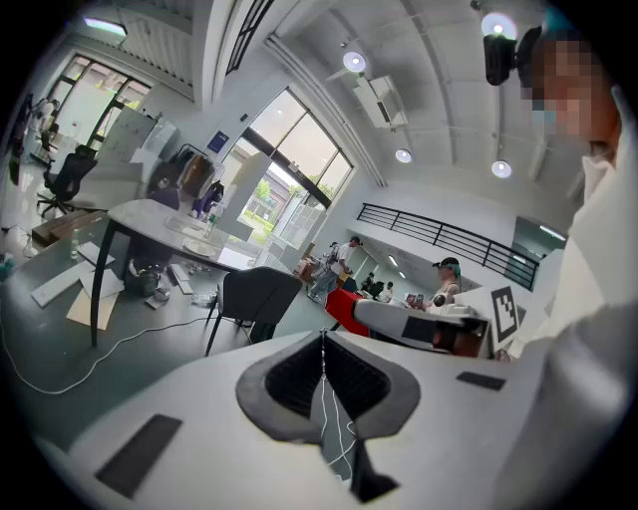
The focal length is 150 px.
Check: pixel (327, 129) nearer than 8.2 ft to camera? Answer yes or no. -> No.
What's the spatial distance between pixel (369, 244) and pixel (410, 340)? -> 21 ft.
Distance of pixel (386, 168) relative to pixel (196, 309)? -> 24 ft.
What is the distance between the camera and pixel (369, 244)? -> 21 ft.
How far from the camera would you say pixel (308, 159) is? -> 14 ft.
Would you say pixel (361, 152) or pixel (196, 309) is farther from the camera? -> Pixel (361, 152).
